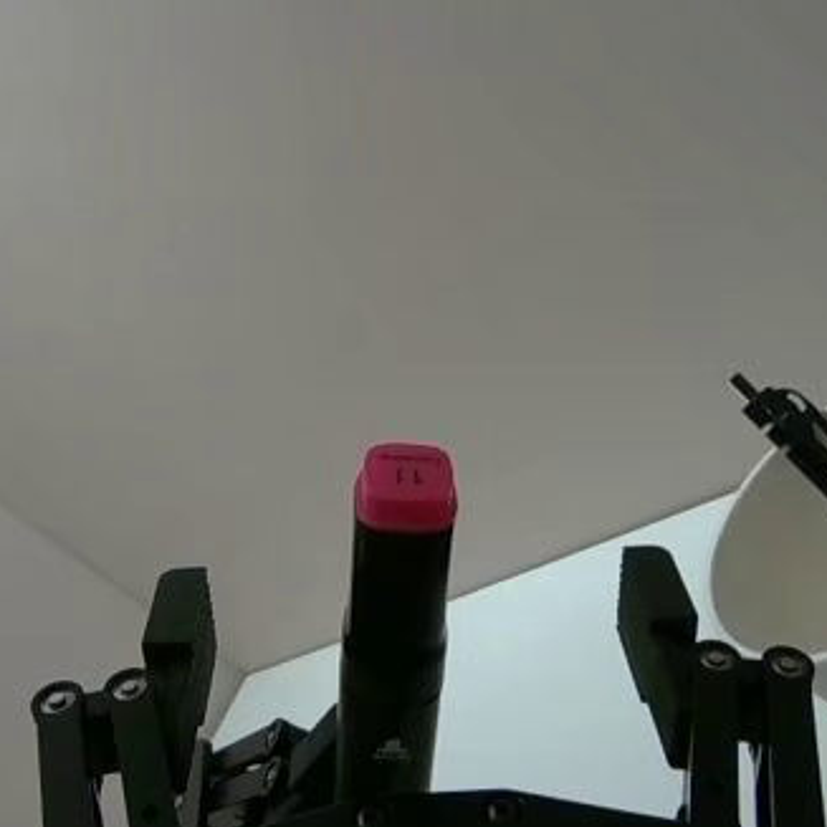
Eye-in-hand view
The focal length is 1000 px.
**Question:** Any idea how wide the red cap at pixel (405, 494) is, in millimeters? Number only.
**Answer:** 14

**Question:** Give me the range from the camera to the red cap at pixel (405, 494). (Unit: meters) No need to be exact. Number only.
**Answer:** 0.14

